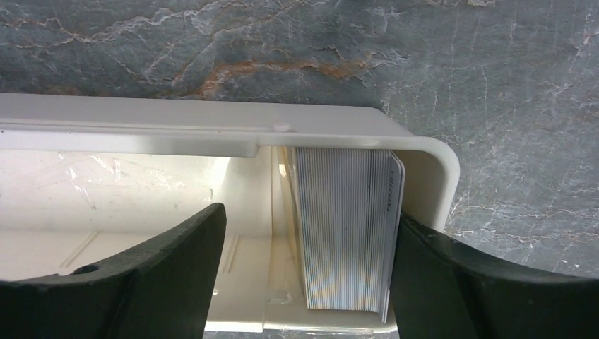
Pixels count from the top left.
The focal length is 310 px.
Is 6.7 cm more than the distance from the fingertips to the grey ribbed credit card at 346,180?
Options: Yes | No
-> Yes
